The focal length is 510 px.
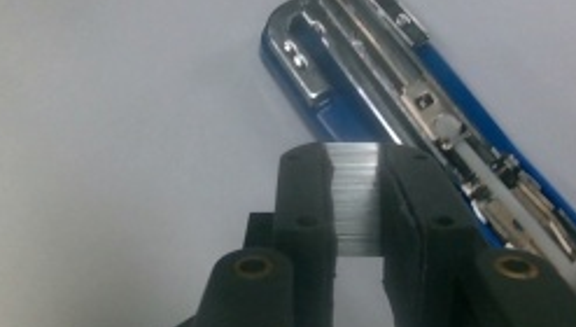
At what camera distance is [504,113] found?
0.19m

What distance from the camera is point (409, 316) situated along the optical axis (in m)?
0.08

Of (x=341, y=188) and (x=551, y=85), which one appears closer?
(x=341, y=188)

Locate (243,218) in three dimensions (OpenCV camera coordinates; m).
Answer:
(-0.015, 0.019, 0.182)

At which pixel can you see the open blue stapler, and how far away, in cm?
(420, 113), 15.7 cm

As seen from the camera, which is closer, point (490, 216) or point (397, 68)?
point (490, 216)

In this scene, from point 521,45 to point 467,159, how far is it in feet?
0.26

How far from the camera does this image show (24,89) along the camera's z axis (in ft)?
0.73

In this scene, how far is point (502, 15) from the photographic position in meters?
0.21

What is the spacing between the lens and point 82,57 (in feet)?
0.74

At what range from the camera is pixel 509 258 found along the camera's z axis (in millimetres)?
71

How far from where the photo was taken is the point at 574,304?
0.06 metres

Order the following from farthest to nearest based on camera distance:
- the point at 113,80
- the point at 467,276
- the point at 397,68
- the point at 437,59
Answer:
the point at 113,80
the point at 437,59
the point at 397,68
the point at 467,276

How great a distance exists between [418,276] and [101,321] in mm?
133

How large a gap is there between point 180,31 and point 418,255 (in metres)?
0.18

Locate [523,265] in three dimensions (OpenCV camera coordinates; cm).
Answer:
(3.3, 1.4, 7.0)

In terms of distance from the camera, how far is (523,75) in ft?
0.63

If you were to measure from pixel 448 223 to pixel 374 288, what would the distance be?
3.72 inches
